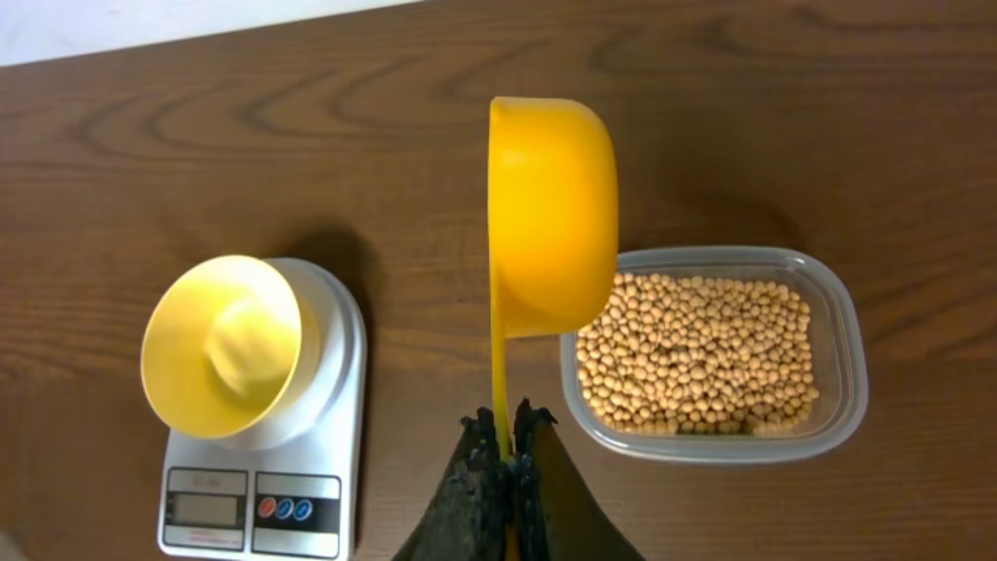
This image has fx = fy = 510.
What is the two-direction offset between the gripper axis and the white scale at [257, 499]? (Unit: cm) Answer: Left 17.0 centimetres, down 22.2 centimetres.
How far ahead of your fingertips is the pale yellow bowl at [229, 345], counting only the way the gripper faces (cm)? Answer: 24.6 centimetres.
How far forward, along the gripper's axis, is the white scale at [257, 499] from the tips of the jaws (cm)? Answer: 18.8 centimetres.
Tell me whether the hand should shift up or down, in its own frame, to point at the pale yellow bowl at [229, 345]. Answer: Down.
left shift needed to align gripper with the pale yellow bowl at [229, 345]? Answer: Yes.
